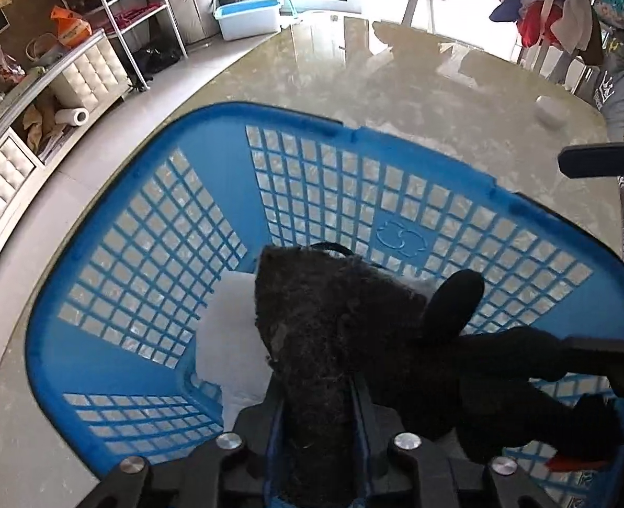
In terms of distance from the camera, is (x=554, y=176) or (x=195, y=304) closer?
(x=195, y=304)

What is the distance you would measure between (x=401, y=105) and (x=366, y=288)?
0.34 m

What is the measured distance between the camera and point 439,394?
115 mm

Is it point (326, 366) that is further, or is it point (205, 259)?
point (205, 259)

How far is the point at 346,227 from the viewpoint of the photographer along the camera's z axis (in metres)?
0.19

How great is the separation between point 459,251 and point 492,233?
25 millimetres

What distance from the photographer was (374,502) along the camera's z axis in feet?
0.19

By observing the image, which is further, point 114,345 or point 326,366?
point 114,345

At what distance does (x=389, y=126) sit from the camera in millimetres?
349

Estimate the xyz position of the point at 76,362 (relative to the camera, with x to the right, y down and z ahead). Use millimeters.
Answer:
(-122, 51, 125)

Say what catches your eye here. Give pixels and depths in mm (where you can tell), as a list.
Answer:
- white sponge (230, 343)
- blue plastic basket (146, 280): 179 mm
- dark grey scouring sponge (321, 333): 109 mm

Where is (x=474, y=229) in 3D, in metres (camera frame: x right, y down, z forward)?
(0.076, -0.014, 0.137)

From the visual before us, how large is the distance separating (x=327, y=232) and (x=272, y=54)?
423mm

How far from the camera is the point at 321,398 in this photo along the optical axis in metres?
0.10

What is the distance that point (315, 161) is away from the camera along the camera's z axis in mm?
163

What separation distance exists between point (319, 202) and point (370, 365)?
10.5cm

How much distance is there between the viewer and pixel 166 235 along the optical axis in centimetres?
18.3

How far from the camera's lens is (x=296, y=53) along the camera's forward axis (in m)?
0.46
